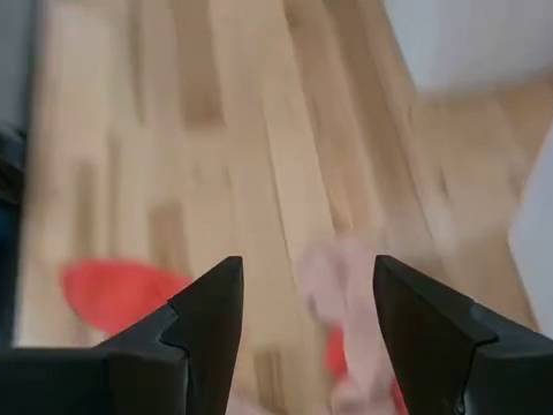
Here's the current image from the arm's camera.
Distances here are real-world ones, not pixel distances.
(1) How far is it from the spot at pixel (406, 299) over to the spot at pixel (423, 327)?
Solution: approximately 0.8 centimeters
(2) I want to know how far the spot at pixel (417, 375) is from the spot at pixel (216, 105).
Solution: approximately 37.0 centimeters
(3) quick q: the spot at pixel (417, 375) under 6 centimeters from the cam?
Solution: no
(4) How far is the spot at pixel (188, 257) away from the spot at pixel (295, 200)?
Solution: approximately 11.4 centimeters
